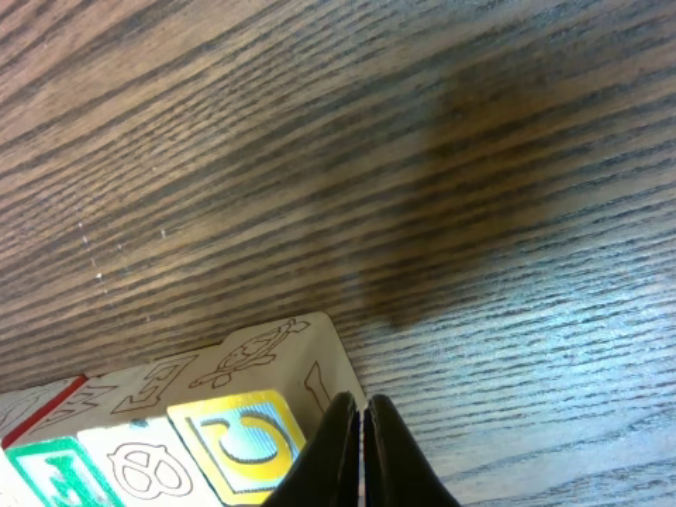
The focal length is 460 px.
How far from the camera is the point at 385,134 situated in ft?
0.306

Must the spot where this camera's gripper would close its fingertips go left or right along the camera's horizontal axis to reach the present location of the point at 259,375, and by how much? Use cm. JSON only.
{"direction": "left", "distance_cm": 2.0}

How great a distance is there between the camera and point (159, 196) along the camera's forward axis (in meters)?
0.115

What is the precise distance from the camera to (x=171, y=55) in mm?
100

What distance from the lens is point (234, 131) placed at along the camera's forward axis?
4.04 inches

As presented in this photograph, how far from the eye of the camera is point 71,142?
116 millimetres

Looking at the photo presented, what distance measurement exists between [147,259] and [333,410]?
70 mm

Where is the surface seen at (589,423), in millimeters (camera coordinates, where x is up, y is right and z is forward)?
(-41, 60, 106)

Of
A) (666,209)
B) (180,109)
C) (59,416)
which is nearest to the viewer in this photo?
(666,209)

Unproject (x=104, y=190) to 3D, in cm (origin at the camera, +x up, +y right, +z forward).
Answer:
(1.6, -5.9, 11.9)

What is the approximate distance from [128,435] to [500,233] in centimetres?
9.2

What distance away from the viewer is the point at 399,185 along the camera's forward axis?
9.7cm

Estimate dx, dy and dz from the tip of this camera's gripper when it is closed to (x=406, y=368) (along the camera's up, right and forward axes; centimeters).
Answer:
(0.6, 1.3, 2.0)

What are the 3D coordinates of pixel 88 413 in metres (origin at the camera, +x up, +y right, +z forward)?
(-0.041, -0.063, 0.118)

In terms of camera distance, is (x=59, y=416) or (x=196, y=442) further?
(x=59, y=416)

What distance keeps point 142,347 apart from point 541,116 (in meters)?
0.122

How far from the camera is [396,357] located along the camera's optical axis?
11.4 centimetres

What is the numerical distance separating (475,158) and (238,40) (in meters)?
0.054

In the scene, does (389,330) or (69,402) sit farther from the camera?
(69,402)

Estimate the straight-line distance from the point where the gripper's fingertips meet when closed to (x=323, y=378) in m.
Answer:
0.012

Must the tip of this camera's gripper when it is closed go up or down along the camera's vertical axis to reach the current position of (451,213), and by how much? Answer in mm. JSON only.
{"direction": "up", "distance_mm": 43}

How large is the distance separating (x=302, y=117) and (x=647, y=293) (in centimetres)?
8.0

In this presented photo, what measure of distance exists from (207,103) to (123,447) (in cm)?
7.9

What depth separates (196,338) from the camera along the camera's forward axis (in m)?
0.130

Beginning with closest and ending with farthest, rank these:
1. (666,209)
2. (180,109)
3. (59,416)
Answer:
(666,209), (180,109), (59,416)

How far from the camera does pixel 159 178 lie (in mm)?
113

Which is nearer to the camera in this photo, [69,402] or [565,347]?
[565,347]
